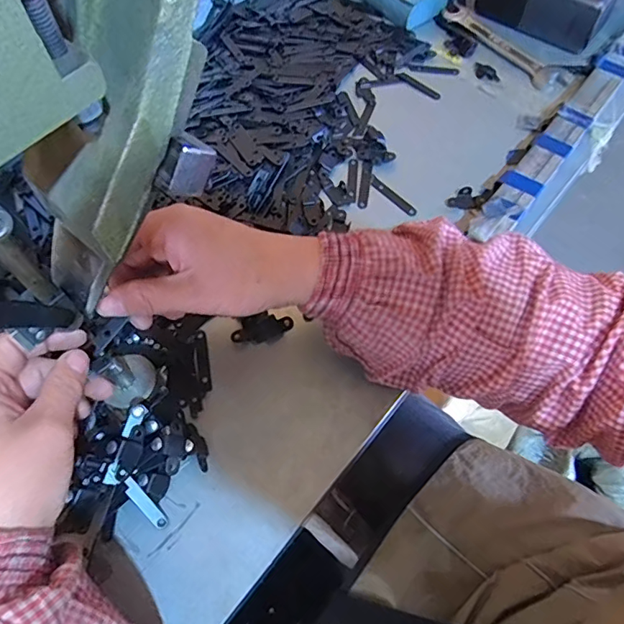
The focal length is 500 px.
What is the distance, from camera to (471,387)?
1.090 feet

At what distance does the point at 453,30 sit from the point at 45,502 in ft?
1.896

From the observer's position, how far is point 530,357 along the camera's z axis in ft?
1.031

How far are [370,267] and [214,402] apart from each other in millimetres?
151

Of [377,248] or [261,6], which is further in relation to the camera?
[261,6]

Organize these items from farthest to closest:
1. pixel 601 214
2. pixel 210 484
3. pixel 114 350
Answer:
1. pixel 601 214
2. pixel 114 350
3. pixel 210 484

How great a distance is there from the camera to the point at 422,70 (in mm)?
521

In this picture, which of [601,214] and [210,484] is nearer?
[210,484]

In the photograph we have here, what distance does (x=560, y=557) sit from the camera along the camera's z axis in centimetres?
45.0

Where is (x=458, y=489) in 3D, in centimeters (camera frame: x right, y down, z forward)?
(15.0, 18.2, 50.1)

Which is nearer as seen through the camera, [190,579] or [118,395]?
[190,579]

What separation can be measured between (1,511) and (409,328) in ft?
0.755

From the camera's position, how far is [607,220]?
158.5cm

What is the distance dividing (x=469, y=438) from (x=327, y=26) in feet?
1.541

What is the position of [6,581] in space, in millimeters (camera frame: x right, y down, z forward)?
(-134, 118, 211)

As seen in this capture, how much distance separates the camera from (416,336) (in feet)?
0.988

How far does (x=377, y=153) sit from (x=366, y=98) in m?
0.078

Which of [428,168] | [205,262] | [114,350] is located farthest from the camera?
[428,168]

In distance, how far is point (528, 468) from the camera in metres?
0.518

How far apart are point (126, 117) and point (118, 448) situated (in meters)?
0.200

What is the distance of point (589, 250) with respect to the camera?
1.577m

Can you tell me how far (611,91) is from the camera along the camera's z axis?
48.8 centimetres

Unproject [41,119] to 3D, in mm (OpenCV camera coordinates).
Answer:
(-81, -57, 150)
